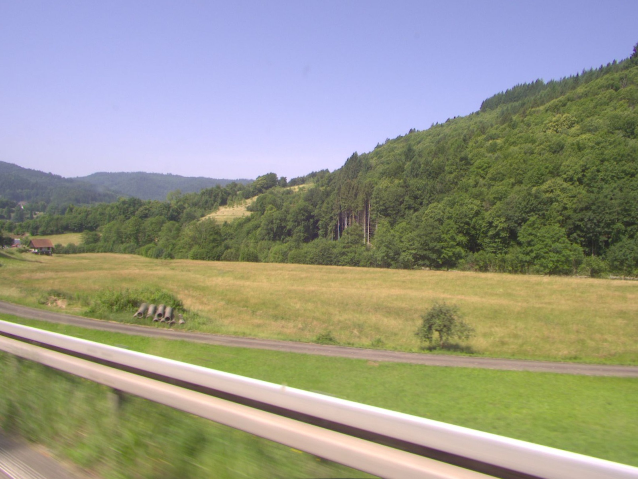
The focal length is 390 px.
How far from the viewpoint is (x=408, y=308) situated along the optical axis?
5242 centimetres

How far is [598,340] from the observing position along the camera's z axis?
38960 mm

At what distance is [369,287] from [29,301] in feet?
176

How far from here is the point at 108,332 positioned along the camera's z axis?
3680cm

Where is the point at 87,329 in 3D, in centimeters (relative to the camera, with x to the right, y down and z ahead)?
(-2117, 799, 3717)

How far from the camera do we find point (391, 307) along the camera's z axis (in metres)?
54.2

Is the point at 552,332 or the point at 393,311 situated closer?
the point at 552,332

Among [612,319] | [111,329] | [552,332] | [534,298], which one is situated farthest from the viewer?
[534,298]

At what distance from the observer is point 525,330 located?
4287 cm

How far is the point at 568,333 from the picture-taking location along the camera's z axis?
41.8 meters

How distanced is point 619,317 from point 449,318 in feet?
92.1

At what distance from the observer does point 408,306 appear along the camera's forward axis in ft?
178

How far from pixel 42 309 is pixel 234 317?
2043cm

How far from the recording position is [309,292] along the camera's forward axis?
6672 cm

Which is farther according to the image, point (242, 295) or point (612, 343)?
point (242, 295)

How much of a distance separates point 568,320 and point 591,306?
41.7ft

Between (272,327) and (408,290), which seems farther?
(408,290)

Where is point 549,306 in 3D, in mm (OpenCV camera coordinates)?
(34211, 9522, 56014)

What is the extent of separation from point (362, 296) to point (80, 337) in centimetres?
3730

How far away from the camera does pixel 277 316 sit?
172 feet

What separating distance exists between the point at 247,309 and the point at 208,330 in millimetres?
17605

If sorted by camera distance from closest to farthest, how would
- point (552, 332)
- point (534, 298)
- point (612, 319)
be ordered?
point (552, 332), point (612, 319), point (534, 298)

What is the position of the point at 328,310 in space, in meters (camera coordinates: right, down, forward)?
(1.39, 9.58, 54.72)
